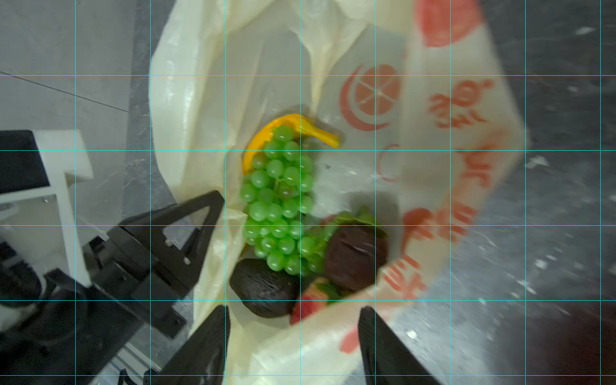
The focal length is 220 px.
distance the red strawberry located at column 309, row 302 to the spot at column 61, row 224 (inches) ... 7.2
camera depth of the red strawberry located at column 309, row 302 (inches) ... 7.8
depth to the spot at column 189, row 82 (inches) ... 6.3
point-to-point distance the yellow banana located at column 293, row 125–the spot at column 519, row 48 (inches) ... 7.6
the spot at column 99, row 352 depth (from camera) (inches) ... 5.5
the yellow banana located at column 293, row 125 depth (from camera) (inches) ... 9.1
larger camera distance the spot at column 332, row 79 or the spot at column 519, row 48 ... spot at column 332, row 79
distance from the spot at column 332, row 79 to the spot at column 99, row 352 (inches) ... 11.5
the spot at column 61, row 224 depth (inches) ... 4.8
